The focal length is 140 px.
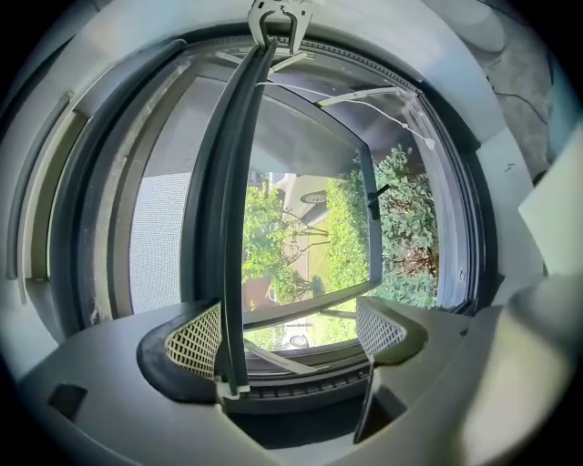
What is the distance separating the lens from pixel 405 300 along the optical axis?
0.452 m

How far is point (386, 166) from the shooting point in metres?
0.583

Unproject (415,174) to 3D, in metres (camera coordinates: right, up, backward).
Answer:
(0.535, 0.254, -0.456)

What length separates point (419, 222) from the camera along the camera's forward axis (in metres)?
0.438

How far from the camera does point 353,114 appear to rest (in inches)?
17.39

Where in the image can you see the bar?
(235, 183)

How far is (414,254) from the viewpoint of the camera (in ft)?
1.500

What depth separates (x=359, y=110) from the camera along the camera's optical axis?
42.3 centimetres

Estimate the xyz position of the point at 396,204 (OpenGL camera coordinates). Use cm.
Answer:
(48.0, 13.1, -54.4)

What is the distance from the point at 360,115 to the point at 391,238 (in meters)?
0.572

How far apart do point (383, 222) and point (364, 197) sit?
0.178 metres

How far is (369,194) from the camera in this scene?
1.795 ft

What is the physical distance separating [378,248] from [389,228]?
15.1 cm

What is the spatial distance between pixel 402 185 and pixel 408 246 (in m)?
0.277

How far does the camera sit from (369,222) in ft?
1.778
